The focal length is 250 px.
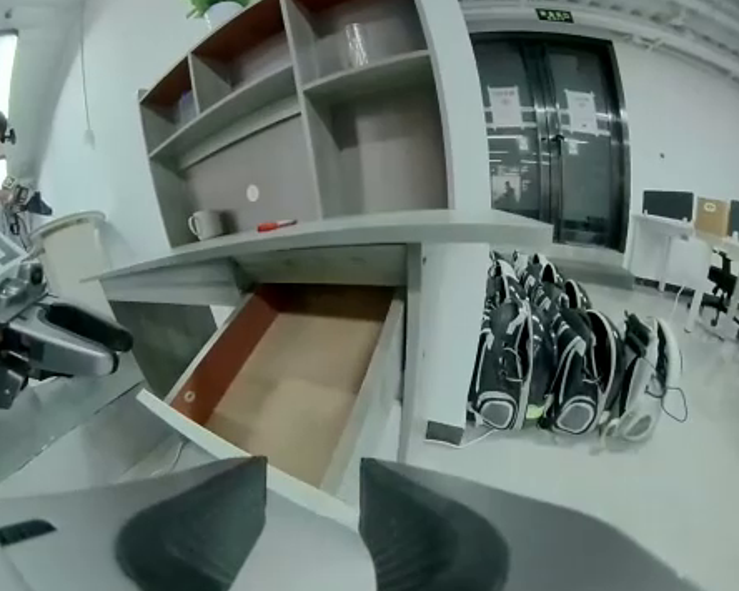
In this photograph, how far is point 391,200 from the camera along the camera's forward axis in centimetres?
57.9

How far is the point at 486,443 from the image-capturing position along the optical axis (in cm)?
75.5

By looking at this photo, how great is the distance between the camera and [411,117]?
504mm

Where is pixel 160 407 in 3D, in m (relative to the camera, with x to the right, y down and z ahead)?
(-0.162, 0.084, 0.140)

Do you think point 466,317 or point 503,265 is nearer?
point 466,317

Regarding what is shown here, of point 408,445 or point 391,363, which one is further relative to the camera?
point 408,445

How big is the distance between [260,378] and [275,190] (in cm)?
59.0

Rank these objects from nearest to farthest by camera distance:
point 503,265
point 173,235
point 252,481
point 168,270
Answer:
point 252,481, point 168,270, point 173,235, point 503,265

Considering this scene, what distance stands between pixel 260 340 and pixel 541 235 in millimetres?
302

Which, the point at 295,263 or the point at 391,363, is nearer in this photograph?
the point at 391,363

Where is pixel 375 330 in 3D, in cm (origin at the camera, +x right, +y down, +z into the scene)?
(0.7, 3.9, 28.2)

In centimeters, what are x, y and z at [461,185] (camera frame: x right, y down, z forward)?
(19.9, -23.4, 52.8)

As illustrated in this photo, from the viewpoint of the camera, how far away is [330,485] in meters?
0.118

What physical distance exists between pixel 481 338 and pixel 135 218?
1609 mm

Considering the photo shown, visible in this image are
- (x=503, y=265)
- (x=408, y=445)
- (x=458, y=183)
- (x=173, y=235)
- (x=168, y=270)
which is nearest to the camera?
(x=408, y=445)

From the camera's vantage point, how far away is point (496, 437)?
30.30 inches

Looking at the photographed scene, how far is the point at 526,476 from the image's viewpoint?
630mm

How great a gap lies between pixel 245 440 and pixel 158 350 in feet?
2.453

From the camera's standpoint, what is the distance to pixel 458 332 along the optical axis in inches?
25.44

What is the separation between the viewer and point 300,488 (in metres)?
0.094

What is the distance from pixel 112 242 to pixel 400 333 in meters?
1.892

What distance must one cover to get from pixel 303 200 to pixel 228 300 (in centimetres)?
44.5

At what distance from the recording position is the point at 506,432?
78.0cm
